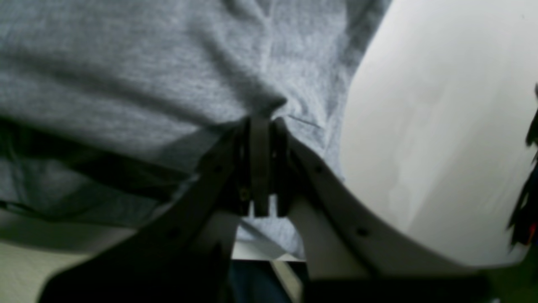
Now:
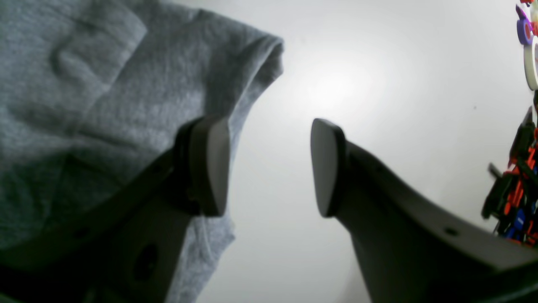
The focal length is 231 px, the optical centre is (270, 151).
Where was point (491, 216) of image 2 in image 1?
[533, 143]
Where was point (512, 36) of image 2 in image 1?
out of view
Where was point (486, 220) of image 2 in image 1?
[528, 147]
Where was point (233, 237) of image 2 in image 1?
hidden
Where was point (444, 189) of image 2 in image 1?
[489, 110]
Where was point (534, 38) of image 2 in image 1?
out of view
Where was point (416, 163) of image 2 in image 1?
[464, 76]
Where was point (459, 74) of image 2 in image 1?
out of view
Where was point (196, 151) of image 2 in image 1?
on the gripper
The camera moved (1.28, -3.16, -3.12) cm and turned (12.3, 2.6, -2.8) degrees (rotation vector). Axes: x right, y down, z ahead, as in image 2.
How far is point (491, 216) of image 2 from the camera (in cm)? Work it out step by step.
Same point in image 1: (533, 143)
Lens distortion: too large to triangulate
Depth by eye ~ 44.1 cm
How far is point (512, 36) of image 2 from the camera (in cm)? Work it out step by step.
Same point in image 1: out of view, so can't triangulate
Depth by eye ~ 42.2 cm
